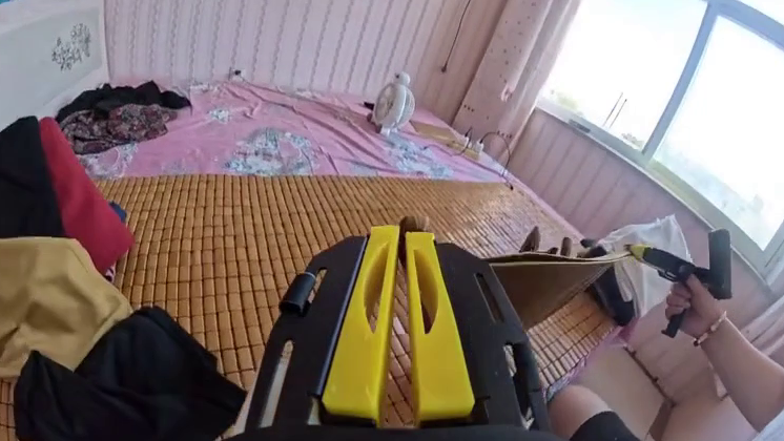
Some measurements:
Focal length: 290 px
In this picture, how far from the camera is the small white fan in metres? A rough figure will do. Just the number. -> 1.4
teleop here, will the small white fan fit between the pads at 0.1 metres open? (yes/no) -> no
